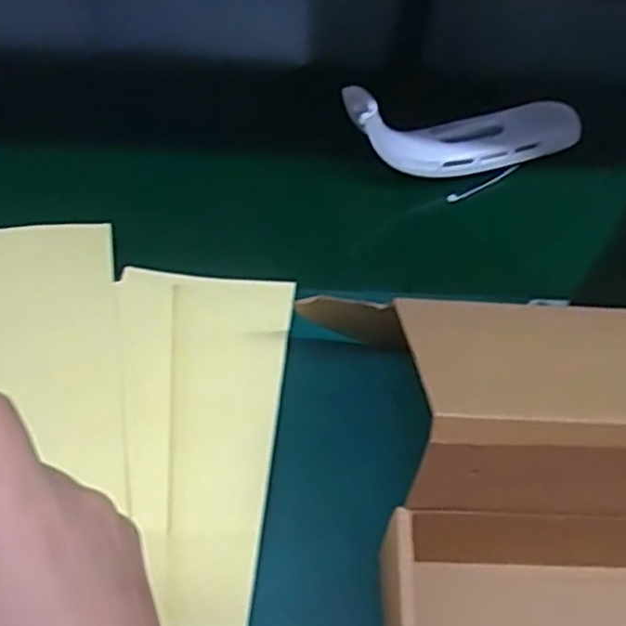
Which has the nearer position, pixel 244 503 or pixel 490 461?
pixel 490 461

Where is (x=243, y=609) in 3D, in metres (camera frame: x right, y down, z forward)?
(-0.033, 0.140, 0.340)

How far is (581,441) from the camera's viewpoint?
26.8 centimetres

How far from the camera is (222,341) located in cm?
43.0

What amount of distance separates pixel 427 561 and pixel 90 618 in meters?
0.21

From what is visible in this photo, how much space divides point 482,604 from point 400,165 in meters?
0.29

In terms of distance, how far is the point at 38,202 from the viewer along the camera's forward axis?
0.57 metres

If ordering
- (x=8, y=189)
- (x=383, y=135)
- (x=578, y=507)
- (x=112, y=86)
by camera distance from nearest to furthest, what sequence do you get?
(x=578, y=507)
(x=383, y=135)
(x=8, y=189)
(x=112, y=86)

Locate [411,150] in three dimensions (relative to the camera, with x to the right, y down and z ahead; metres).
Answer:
(0.071, -0.116, 0.517)

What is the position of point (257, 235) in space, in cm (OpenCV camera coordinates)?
(-5.0, -7.0, 65.0)

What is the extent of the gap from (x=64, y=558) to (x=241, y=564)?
0.548 ft

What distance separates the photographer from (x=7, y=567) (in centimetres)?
19.6

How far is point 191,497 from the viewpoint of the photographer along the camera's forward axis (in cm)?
37.4

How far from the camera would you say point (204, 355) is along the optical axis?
0.42m

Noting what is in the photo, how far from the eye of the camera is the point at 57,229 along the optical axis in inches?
18.30

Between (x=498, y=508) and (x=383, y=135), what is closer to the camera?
(x=498, y=508)

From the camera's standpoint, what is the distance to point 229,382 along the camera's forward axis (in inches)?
16.34

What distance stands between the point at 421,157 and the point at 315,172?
0.364 ft

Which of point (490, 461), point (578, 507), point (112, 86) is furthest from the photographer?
point (112, 86)

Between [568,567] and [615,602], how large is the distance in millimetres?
26

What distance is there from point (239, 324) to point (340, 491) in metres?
0.12

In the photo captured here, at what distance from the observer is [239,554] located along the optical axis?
357 mm

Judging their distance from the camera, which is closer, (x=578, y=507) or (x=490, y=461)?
(x=490, y=461)
